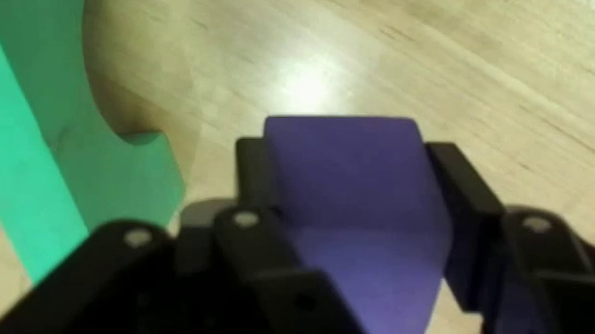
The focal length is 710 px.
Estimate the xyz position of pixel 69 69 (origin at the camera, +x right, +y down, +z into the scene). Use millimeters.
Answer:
(-82, -35, 246)

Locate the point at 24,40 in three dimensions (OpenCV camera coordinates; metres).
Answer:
(-0.089, -0.041, 0.220)

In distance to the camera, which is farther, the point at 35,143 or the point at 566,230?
the point at 35,143

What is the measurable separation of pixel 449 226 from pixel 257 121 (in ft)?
0.54

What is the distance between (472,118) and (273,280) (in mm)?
197

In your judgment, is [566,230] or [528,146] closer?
[566,230]

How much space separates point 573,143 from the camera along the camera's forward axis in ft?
0.92

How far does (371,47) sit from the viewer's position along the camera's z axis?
27.2 cm

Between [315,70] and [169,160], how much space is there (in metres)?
0.08

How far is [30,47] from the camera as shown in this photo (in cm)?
22.4

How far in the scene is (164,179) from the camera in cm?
31.2

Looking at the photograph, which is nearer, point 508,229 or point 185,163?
point 508,229

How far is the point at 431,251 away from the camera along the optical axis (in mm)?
147

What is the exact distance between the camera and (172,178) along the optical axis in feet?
1.05

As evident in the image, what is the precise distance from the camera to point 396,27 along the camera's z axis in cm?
26.5

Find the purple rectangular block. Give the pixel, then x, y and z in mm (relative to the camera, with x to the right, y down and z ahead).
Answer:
(365, 235), at (13, 13, 145)

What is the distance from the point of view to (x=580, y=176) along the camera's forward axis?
28.9 cm

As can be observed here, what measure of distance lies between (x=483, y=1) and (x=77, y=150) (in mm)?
153
